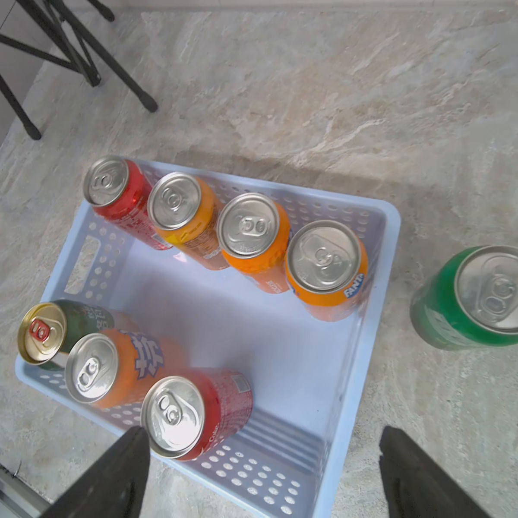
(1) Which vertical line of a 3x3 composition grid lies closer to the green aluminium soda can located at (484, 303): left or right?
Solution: right
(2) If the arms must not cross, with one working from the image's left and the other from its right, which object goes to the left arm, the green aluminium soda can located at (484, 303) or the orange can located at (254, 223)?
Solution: the orange can
